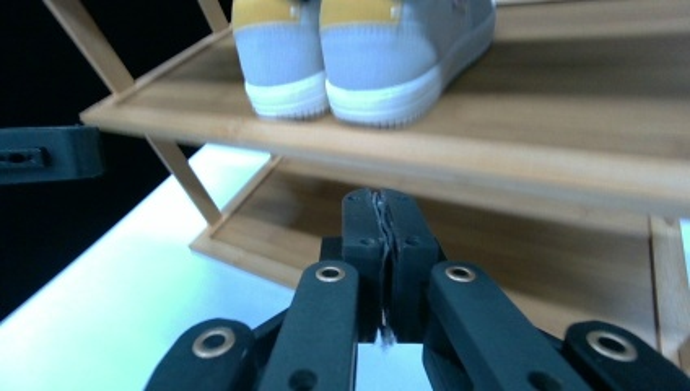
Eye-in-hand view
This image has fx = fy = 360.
- What's the depth to point (x=117, y=266)?
A. 36.4 inches
B. 76.4 inches
C. 17.3 inches
D. 160.4 inches
- C.
- How much further from the camera does point (x=653, y=67) appear to be than point (x=599, y=373)?
A. 4.9 inches
B. 6.9 inches
C. 9.6 inches
- A.
- How far away does point (x=196, y=199) sit from the point where this was shot?
A. 16.3 inches
B. 10.0 inches
- A.
- From where the camera sits, does point (x=153, y=308) lie nearer than point (x=373, y=144)?
A. No
B. Yes
- A.
- Where along the depth axis is the shoes at (x=366, y=56), counting from the camera?
A. 6.5 inches
B. 17.4 inches
C. 10.6 inches
- A.
